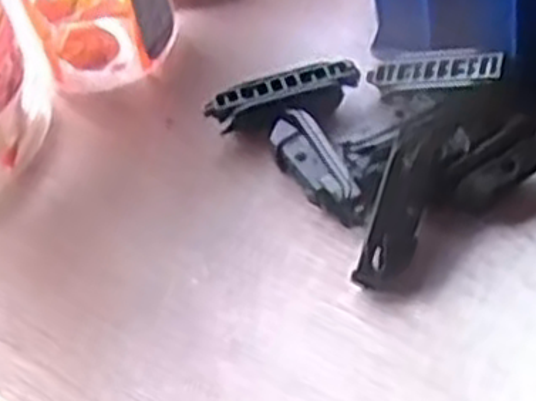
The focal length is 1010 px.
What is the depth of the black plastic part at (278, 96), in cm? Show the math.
Endpoints: (203, 112), (359, 81)
Real size: about 8.2 cm
Size in the image = sqrt((359 - 203)^2 + (112 - 81)^2) = 159 px
Depth = focal length * real size / size in the image = 1010 * 8.2 / 159 = 52.1 cm
